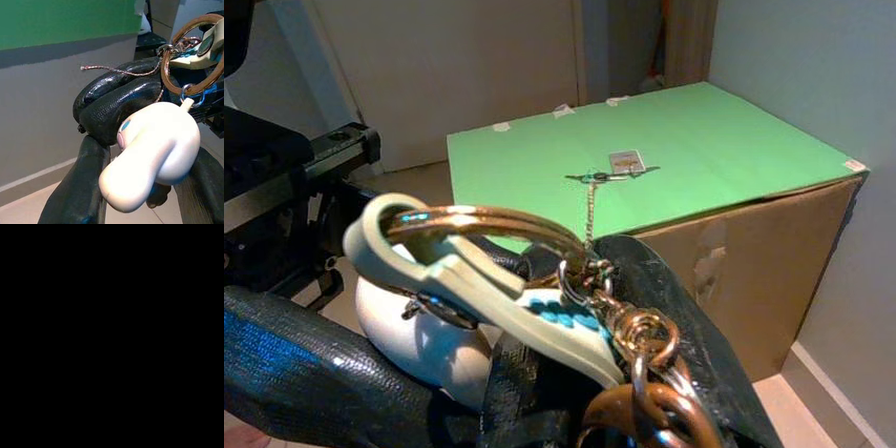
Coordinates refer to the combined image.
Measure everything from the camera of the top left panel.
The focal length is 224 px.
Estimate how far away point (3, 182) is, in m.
0.870
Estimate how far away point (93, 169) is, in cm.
7.4
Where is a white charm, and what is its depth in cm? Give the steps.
Pixel: (151, 156)
Edges: (100, 190), (192, 118)
Apparent span = √((192 - 100)² + (190 - 118)²) = 117 px
True span ≈ 3.7 cm
Distance = focal length × true span / apparent span = 224 × 3.7 / 117 = 7.1 cm
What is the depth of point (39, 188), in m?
0.951
